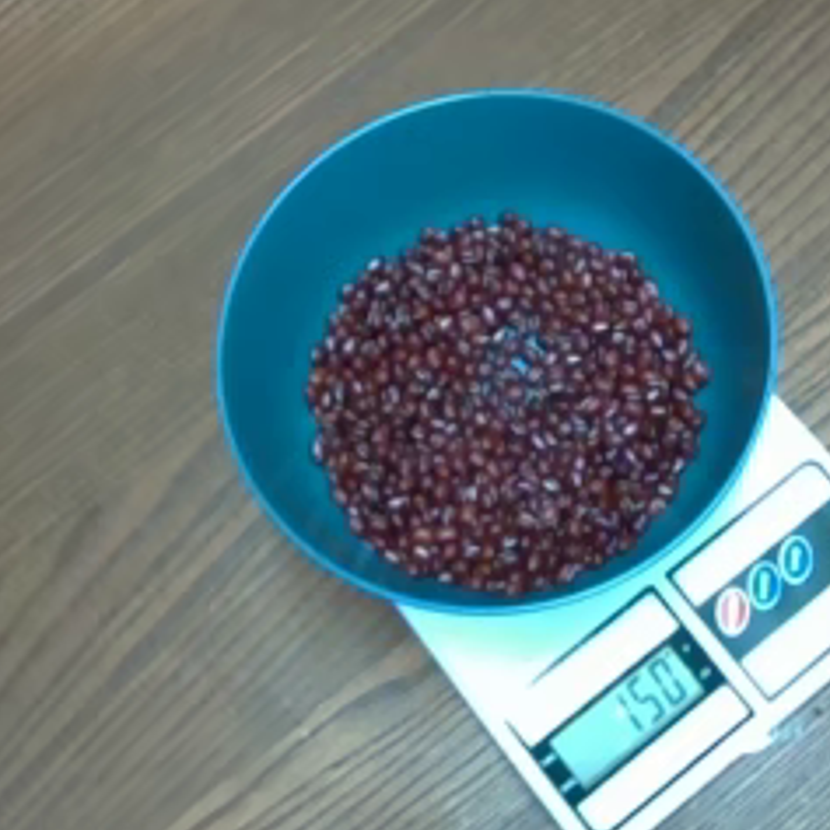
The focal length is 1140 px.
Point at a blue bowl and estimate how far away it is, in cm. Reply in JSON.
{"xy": [541, 155], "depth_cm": 38.5}
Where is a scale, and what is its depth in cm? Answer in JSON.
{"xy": [635, 684], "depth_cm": 38.8}
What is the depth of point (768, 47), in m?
0.49
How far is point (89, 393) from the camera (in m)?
0.46
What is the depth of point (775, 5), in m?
0.49
